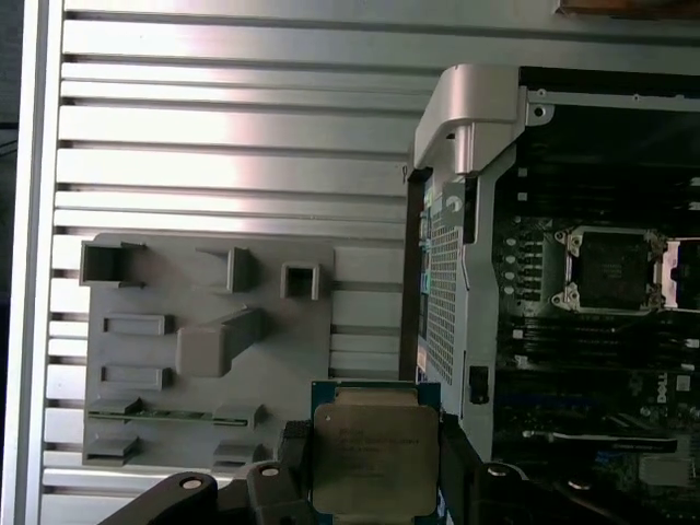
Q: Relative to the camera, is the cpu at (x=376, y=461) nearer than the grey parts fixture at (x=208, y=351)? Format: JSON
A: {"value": true}
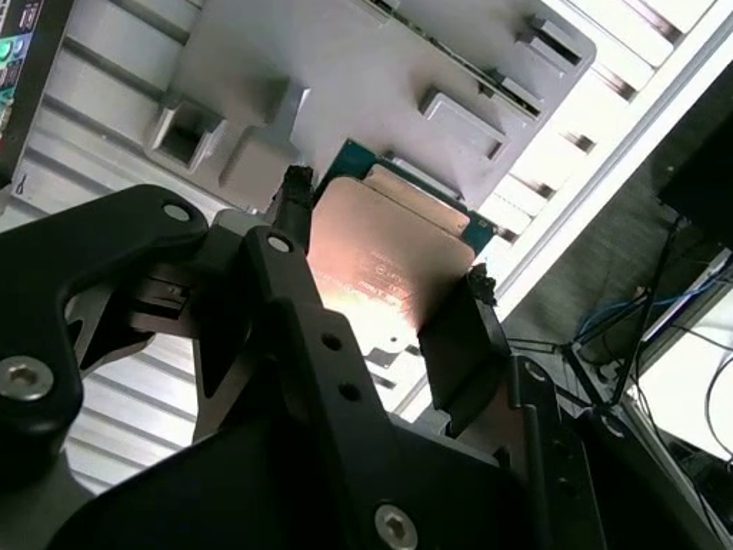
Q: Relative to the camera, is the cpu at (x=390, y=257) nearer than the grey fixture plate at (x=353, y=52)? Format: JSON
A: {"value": true}
